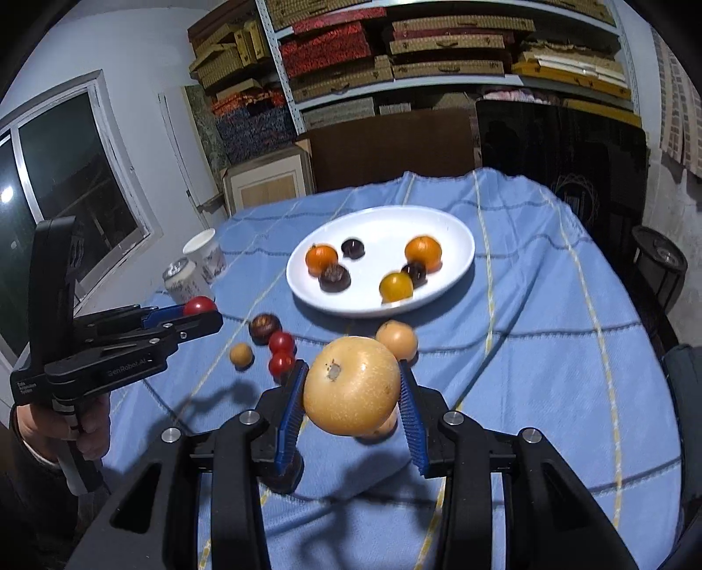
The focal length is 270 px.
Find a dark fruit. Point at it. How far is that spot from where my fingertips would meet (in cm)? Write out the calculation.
Where the fingertips would meet: at (355, 373), depth ≈ 12.9 cm
Dark fruit: at (334, 278), depth ≈ 33.9 cm
Ahead = object depth − fingertip depth = 33.9 − 12.9 = 21.0 cm
Right of the fingertips ≈ -2.3 cm
Down from the fingertips ≈ -6.2 cm
Straight-line distance = √(ahead² + right² + down²) = √(21.0² + (-2.3)² + (-6.2)²) = 22.0 cm
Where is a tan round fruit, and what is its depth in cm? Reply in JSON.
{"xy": [352, 384], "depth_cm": 9.8}
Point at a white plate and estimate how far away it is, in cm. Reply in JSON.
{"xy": [386, 228], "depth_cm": 44.2}
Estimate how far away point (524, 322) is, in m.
0.246
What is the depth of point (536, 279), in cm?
27.8
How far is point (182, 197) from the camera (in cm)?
130.2
